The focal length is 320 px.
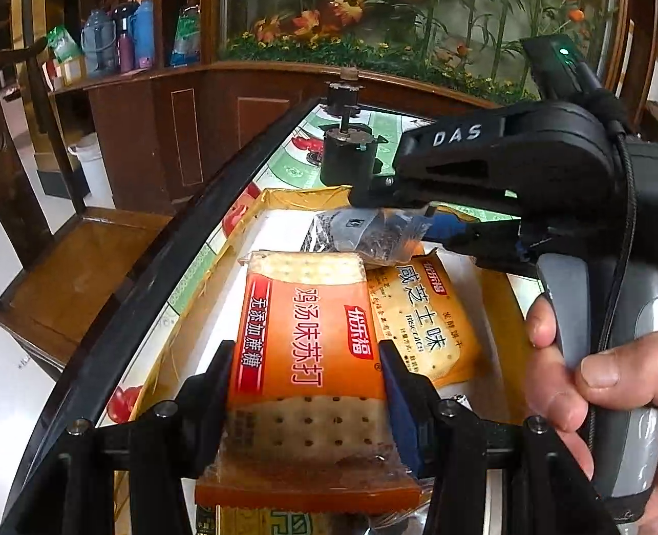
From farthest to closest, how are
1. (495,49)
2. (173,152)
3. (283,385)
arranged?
(173,152) > (495,49) > (283,385)

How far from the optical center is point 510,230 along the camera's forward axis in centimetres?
15.4

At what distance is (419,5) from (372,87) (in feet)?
1.406

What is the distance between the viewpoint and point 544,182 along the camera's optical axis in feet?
0.284

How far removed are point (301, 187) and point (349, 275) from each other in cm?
21.1

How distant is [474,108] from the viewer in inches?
42.55

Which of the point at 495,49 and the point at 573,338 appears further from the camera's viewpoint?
the point at 495,49

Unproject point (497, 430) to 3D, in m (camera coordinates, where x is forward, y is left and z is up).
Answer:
(0.071, -0.048, -0.046)

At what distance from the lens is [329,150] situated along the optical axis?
31.1cm

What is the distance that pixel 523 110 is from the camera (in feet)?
0.259

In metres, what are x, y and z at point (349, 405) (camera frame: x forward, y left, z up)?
(0.096, -0.007, -0.045)

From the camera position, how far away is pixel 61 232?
60.0 cm

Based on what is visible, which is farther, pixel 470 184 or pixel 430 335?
pixel 430 335

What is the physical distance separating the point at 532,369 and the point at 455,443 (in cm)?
5.4

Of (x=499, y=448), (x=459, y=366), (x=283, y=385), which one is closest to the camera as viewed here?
(x=499, y=448)

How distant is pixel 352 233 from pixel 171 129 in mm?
1367

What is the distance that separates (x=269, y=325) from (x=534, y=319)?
0.100 m

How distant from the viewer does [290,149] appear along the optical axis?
37.2 centimetres

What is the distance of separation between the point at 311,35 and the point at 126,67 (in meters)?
0.858

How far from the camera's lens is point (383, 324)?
0.180 metres

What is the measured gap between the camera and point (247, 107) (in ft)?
3.935

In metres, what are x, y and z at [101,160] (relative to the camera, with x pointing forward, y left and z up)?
(1.307, 1.228, 0.584)

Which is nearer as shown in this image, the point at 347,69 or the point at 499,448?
the point at 499,448
